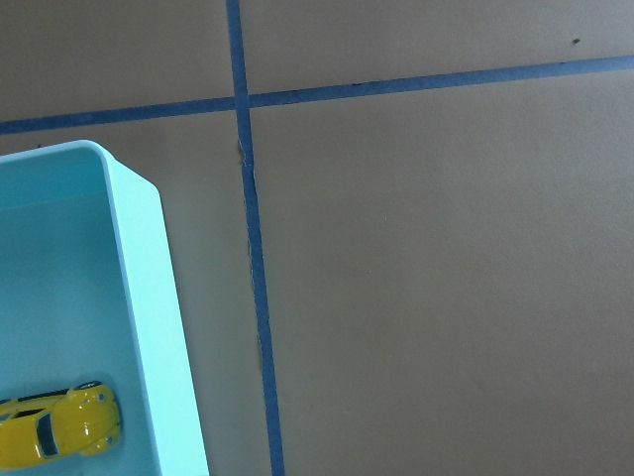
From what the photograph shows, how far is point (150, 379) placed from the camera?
0.831ft

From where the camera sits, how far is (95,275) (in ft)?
1.143

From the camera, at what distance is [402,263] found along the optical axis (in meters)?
0.353

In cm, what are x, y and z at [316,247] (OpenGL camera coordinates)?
(-0.1, -0.8, -35.4)

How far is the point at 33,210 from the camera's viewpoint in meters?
0.349

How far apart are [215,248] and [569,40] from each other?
318 millimetres

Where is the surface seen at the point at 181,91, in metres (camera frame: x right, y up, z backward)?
(-0.106, 0.112, -0.355)

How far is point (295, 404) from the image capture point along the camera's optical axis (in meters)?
0.352

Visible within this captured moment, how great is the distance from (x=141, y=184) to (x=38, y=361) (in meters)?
0.165

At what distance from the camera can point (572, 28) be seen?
35.4 centimetres

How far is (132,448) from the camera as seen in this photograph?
34.7 cm

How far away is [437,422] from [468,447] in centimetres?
3.0

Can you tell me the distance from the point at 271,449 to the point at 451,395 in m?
0.144

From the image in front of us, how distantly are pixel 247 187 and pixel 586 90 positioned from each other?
0.897 feet

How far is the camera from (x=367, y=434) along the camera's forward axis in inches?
13.85

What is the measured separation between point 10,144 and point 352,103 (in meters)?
0.267

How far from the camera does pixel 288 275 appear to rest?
1.160 feet

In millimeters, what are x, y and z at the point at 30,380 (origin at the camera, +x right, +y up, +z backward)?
(-219, -109, -347)
